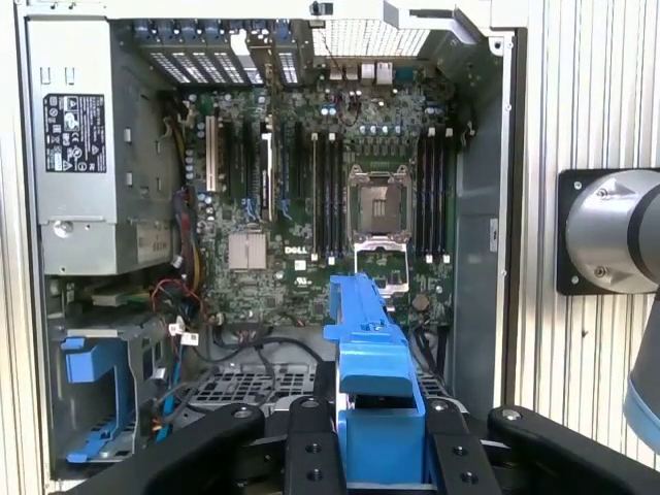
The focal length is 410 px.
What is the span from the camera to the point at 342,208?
19.35 inches

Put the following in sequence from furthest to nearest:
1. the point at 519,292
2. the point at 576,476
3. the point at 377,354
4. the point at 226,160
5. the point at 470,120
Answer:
the point at 226,160 → the point at 470,120 → the point at 519,292 → the point at 377,354 → the point at 576,476

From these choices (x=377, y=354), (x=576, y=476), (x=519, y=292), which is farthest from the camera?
(x=519, y=292)

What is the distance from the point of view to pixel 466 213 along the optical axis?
0.463 meters

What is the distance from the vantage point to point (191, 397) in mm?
443

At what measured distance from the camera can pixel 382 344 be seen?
0.403 ft

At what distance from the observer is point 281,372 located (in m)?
0.509

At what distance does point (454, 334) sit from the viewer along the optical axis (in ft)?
1.658

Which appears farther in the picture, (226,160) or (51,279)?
(226,160)

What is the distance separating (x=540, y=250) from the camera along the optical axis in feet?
1.738

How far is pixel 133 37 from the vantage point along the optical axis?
354 millimetres

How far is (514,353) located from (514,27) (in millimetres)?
274

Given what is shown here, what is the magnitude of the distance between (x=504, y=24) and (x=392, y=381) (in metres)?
0.342

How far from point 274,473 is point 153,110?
0.404m

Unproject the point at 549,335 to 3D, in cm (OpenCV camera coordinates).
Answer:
(29.2, 10.9, 53.9)

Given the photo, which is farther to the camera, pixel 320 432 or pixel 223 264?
pixel 223 264

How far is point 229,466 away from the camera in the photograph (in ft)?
0.333

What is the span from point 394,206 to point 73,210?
332 mm

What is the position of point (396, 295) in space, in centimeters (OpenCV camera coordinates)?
(8.2, 5.2, 50.2)

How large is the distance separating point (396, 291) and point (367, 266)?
0.046 meters

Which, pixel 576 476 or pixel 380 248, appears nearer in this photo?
pixel 576 476

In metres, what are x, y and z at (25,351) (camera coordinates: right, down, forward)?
(-0.262, 0.084, 0.348)

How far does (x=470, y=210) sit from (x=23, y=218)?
0.427 metres
